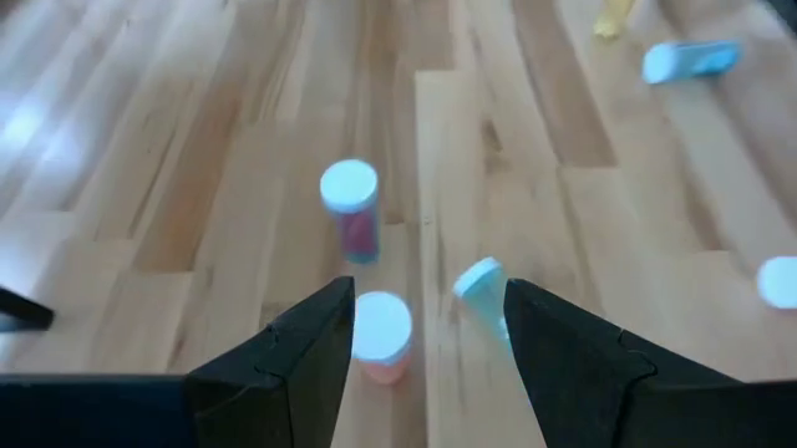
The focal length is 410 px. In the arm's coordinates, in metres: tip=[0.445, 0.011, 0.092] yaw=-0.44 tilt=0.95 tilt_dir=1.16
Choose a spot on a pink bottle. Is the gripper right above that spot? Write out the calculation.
Pink bottle: at (381, 335)
Going straight down, the gripper lands at: (432, 387)
Offset right in the picture ≈ -0.019 m
Offset up in the picture ≈ 0.005 m
Picture right, in the arm's axes = (cos(yaw), sin(yaw)) = (cos(-0.44), sin(-0.44)) = (0.905, -0.426)
Picture up, in the arm's axes = (-sin(yaw), cos(yaw)) = (0.426, 0.905)
Move = offset right × picture right + offset up × picture up = -0.019 × (0.905, -0.426) + 0.005 × (0.426, 0.905) = (-0.015, 0.013) m
Goal = tip + move = (0.445, 0.011) + (-0.015, 0.013) = (0.430, 0.024) m
Distance to move = √((-0.015)² + 0.013²) = 0.01985 m
Lined up (within 0.02 m)? 0.01985 < 0.02, so yes
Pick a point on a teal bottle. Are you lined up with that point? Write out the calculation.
Teal bottle: at (483, 289)
Going straight down, the gripper lands at: (432, 387)
Offset right in the picture ≈ 0.028 m
Offset up in the picture ≈ 0.043 m
Picture right, in the arm's axes = (cos(yaw), sin(yaw)) = (cos(-0.44), sin(-0.44)) = (0.905, -0.426)
Picture up, in the arm's axes = (-sin(yaw), cos(yaw)) = (0.426, 0.905)
Move = offset right × picture right + offset up × picture up = 0.028 × (0.905, -0.426) + 0.043 × (0.426, 0.905) = (0.044, 0.027) m
Goal = tip + move = (0.445, 0.011) + (0.044, 0.027) = (0.489, 0.038) m
Distance to move = √(0.044² + 0.027²) = 0.052 m
Lined up (within 0.02 m)? 0.052 ≥ 0.02, so no
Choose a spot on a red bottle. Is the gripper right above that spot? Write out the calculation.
Red bottle: at (351, 208)
Going straight down, the gripper lands at: (432, 387)
Offset right in the picture ≈ -0.034 m
Offset up in the picture ≈ 0.065 m
Picture right, in the arm's axes = (cos(yaw), sin(yaw)) = (cos(-0.44), sin(-0.44)) = (0.905, -0.426)
Picture up, in the arm's axes = (-sin(yaw), cos(yaw)) = (0.426, 0.905)
Move = offset right × picture right + offset up × picture up = -0.034 × (0.905, -0.426) + 0.065 × (0.426, 0.905) = (-0.003, 0.073) m
Goal = tip + move = (0.445, 0.011) + (-0.003, 0.073) = (0.442, 0.084) m
Distance to move = √((-0.003)² + 0.073²) = 0.073 m
Lined up (within 0.02 m)? 0.073 ≥ 0.02, so no
